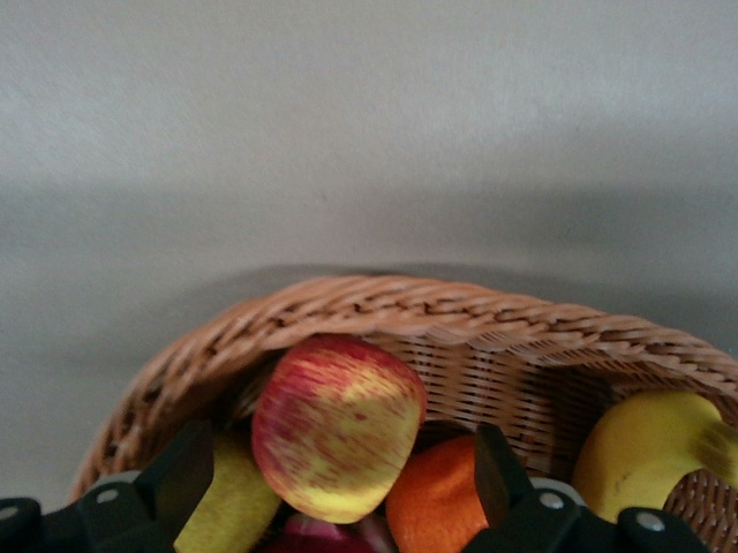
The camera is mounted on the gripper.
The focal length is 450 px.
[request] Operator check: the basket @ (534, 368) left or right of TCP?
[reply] right
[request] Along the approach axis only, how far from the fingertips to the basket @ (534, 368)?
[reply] about 80 millimeters
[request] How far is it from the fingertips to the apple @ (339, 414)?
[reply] about 14 millimeters
